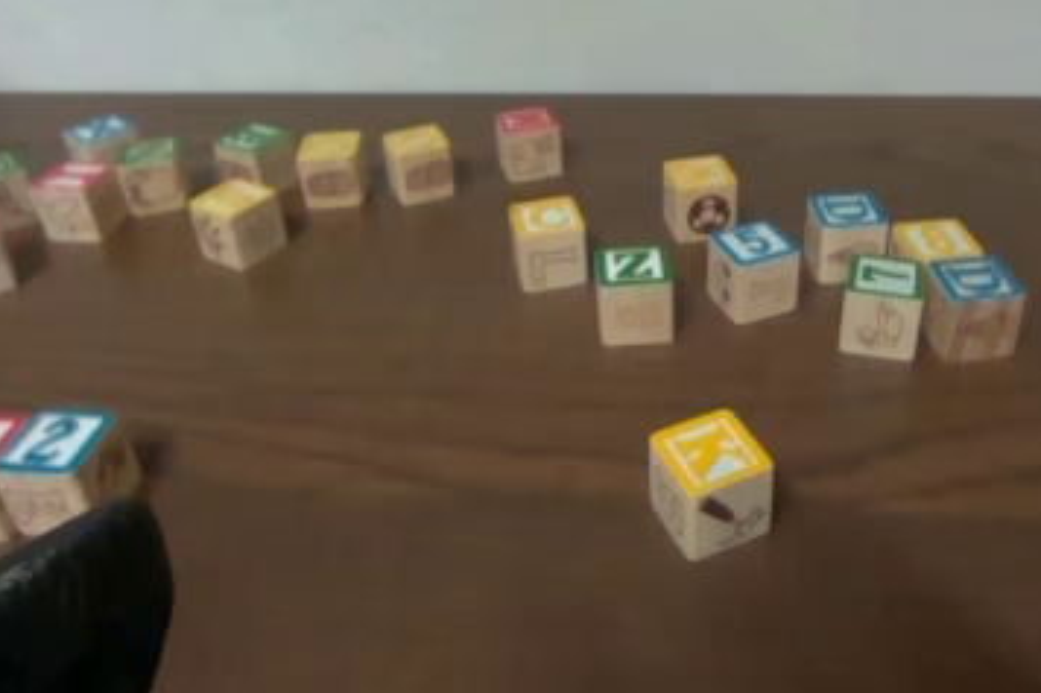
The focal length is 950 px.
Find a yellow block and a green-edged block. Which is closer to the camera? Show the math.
Yellow block: pixel (714, 457), depth ~ 29.7 cm
Green-edged block: pixel (630, 267), depth ~ 39.1 cm
Compare the depths: 29.7 < 39.1
Closer: yellow block
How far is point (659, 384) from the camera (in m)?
0.38
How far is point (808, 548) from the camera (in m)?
0.30
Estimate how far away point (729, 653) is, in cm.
27.2
